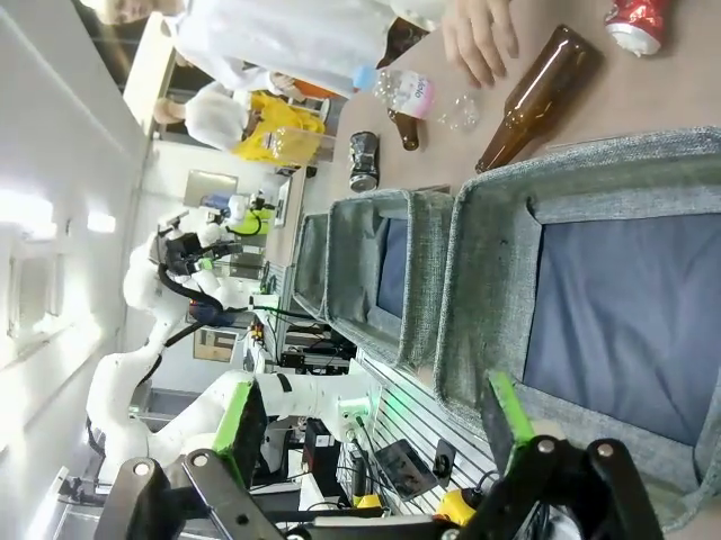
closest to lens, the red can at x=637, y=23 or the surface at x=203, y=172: The red can at x=637, y=23
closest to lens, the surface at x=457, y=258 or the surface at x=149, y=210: The surface at x=457, y=258
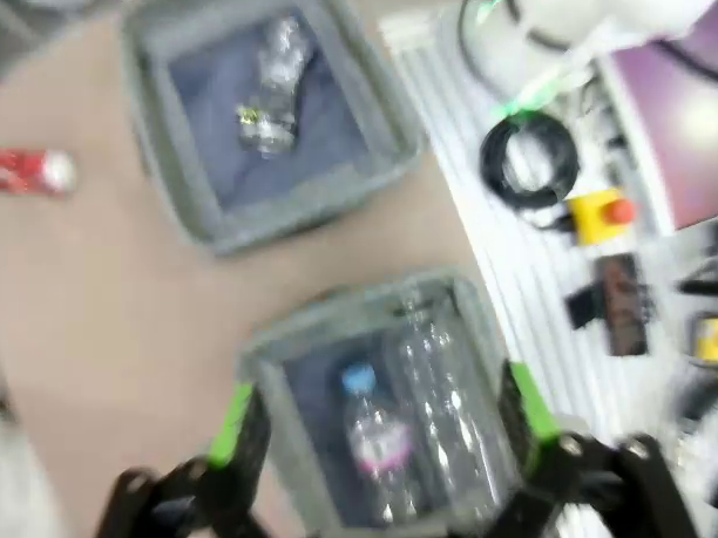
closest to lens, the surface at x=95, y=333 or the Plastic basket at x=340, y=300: The Plastic basket at x=340, y=300
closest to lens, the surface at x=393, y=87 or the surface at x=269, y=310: The surface at x=393, y=87
